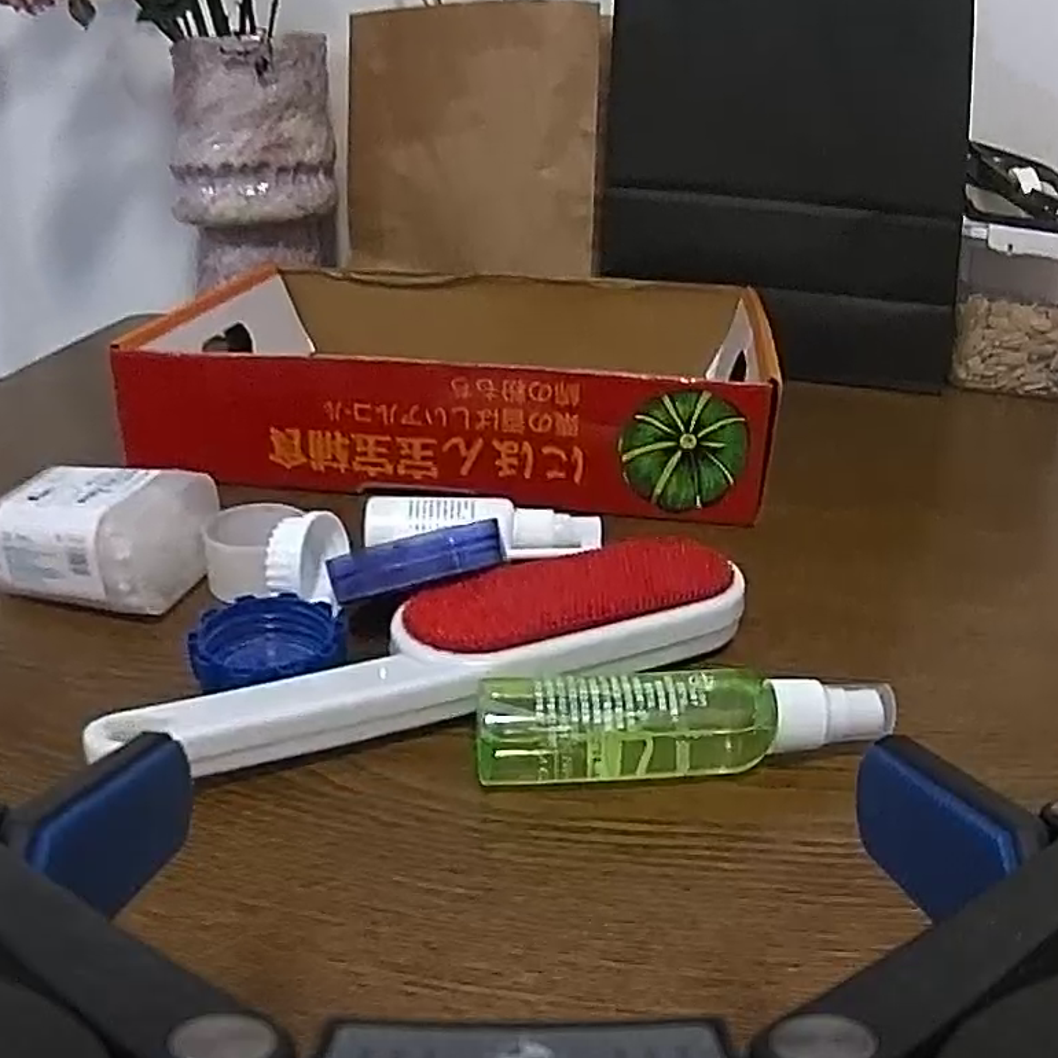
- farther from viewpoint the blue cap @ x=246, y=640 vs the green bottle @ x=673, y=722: the blue cap
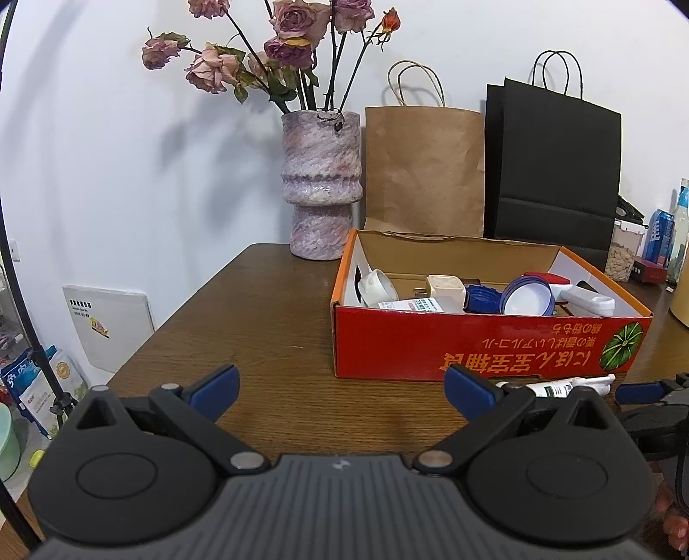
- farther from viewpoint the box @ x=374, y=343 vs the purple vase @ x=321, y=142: the purple vase
